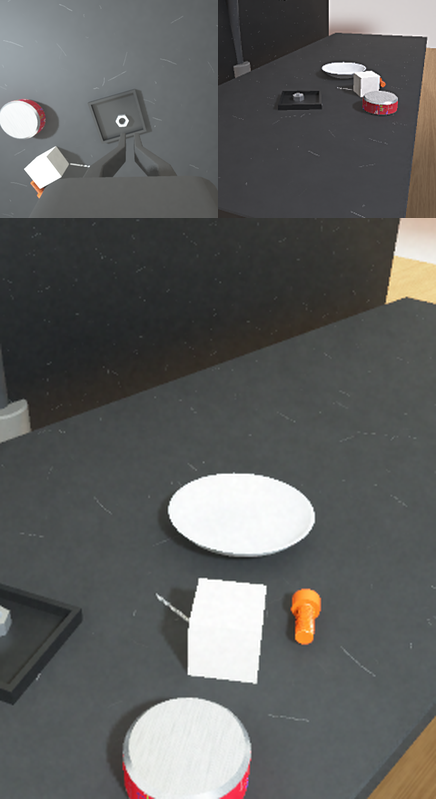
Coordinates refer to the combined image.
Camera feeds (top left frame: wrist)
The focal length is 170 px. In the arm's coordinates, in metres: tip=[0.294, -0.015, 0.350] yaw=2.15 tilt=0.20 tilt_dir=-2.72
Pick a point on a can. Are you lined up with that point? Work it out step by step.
Can: at (22, 119)
Going straight down, the gripper lands at: (125, 100)
Gap right in the picture ≈ -0.220 m
Gap up in the picture ≈ -0.033 m
Picture right, in the arm's axes = (cos(yaw), sin(yaw)) = (cos(2.15), sin(2.15)) = (-0.547, 0.837)
Picture up, in the arm's axes = (-sin(yaw), cos(yaw)) = (-0.837, -0.547)
Move = gap right × picture right + gap up × picture up = -0.220 × (-0.547, 0.837) + (-0.033) × (-0.837, -0.547) = (0.148, -0.166) m
New position = tip + move = (0.294, -0.015) + (0.148, -0.166) = (0.442, -0.181) m
Distance to move = √(0.148² + (-0.166)²) = 0.222 m
Lined up (within 0.02 m)? 0.222 ≥ 0.02, so no
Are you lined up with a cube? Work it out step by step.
Cube: at (47, 167)
Going straight down, the gripper lands at: (125, 100)
Gap right in the picture ≈ -0.170 m
Gap up in the picture ≈ -0.135 m
Picture right, in the arm's axes = (cos(yaw), sin(yaw)) = (cos(2.15), sin(2.15)) = (-0.547, 0.837)
Picture up, in the arm's axes = (-sin(yaw), cos(yaw)) = (-0.837, -0.547)
Move = gap right × picture right + gap up × picture up = -0.170 × (-0.547, 0.837) + (-0.135) × (-0.837, -0.547) = (0.206, -0.068) m
New position = tip + move = (0.294, -0.015) + (0.206, -0.068) = (0.500, -0.083) m
Distance to move = √(0.206² + (-0.068)²) = 0.217 m
Lined up (within 0.02 m)? 0.217 ≥ 0.02, so no
